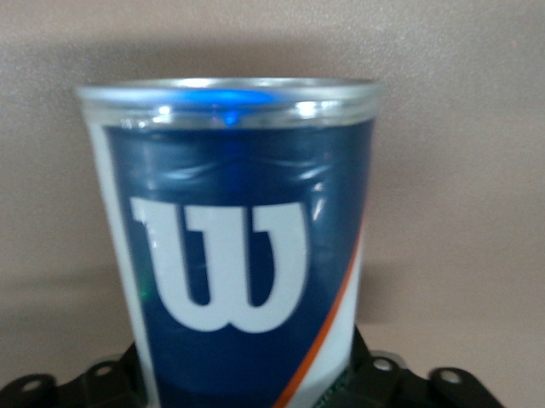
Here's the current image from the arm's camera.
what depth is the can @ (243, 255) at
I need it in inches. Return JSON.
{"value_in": 4.0}
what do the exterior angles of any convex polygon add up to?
they always add up to 360 degrees, taking one at each corner.
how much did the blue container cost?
can't tell the price from the photo
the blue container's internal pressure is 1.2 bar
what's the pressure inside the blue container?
1.2 bar
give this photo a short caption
blue can with a white w held by a black gripper
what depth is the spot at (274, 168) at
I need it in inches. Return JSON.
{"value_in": 4.0}
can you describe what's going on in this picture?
a dark blue and white container with a shiny silver rim and a big white letter w stands in front of a plain beige-grey background. an orange stripe curves along its right side, and black gripper parts show at the bottom on both sides. the whole image is a little blurry.
